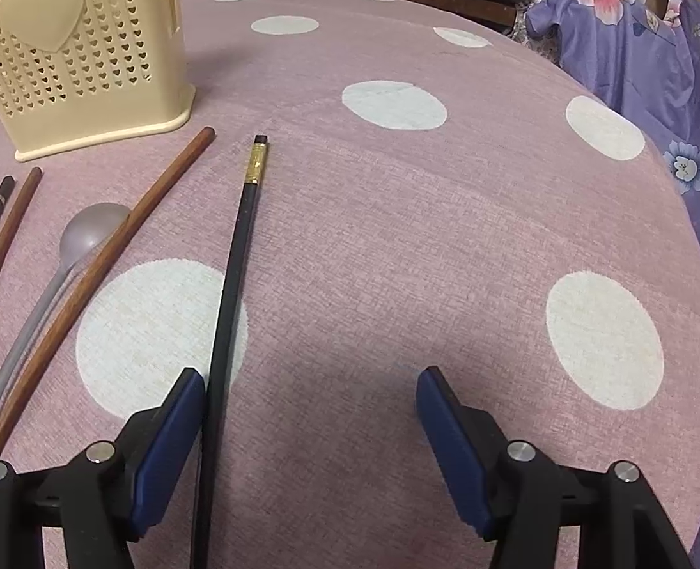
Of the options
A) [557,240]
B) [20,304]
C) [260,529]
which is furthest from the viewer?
[557,240]

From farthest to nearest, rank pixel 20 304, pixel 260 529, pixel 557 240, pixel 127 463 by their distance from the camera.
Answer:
1. pixel 557 240
2. pixel 20 304
3. pixel 260 529
4. pixel 127 463

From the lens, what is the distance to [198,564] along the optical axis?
8.8 centimetres

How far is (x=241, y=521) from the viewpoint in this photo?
0.099 m

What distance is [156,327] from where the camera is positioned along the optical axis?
0.438ft

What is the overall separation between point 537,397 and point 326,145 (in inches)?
6.34

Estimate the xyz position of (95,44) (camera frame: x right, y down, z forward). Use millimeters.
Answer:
(-135, -131, 150)

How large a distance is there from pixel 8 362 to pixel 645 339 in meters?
0.280

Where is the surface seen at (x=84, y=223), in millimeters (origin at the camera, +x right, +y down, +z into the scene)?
(-128, -29, 157)

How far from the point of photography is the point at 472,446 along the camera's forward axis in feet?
0.267

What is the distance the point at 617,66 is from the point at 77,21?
74.3cm

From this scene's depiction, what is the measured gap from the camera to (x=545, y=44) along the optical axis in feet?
1.782

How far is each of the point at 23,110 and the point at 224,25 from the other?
24.8 centimetres

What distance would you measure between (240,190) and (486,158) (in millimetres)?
139

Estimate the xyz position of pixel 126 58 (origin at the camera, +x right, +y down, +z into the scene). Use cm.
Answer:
(-12.0, -12.5, 16.4)

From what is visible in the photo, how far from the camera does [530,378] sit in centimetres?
13.4

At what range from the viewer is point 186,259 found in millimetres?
153

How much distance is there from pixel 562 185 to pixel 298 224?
0.520ft

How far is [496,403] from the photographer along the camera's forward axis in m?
0.128

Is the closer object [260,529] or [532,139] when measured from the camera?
[260,529]

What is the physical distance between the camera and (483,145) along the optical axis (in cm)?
22.0

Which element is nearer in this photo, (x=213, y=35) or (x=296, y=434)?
(x=296, y=434)

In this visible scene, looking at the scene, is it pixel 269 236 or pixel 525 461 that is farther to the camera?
pixel 269 236
